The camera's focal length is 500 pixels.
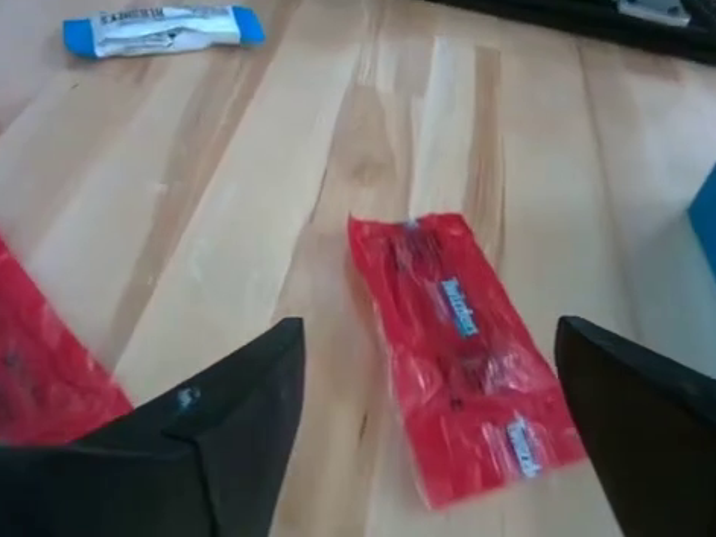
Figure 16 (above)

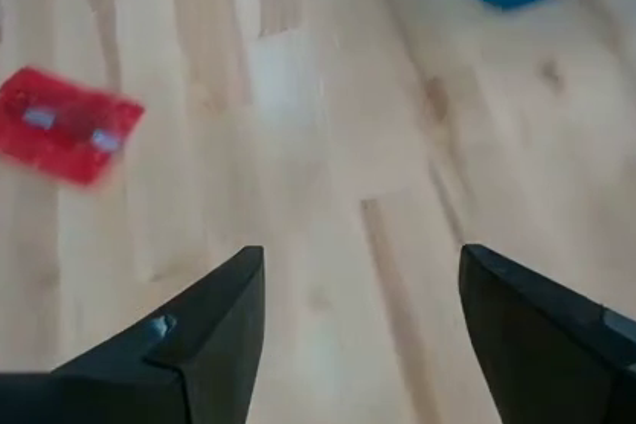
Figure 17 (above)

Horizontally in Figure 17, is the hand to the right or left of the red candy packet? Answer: right
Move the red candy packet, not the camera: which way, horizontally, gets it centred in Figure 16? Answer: left
